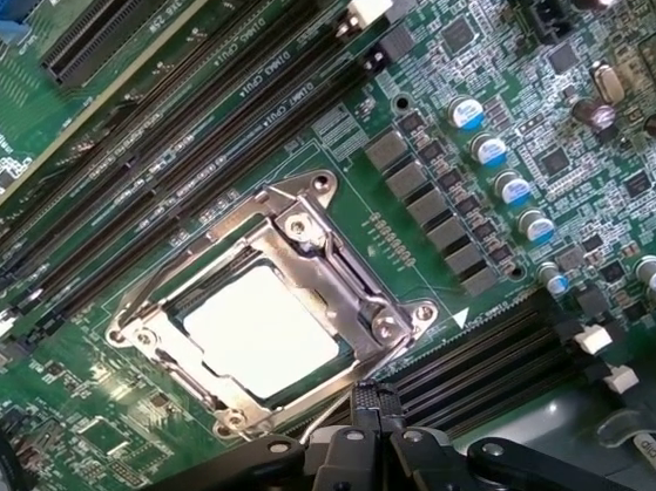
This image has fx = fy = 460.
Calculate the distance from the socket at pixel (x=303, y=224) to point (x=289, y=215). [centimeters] 0.5 cm
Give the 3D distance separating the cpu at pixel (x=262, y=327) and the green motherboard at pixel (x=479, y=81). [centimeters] 9.9 cm
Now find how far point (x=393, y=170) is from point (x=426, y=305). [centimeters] 4.8 cm
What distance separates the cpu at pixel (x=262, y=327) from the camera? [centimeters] 15.3 cm
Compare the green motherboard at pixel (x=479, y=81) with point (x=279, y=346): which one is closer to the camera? the green motherboard at pixel (x=479, y=81)
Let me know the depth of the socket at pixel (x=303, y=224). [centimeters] 14.0 cm
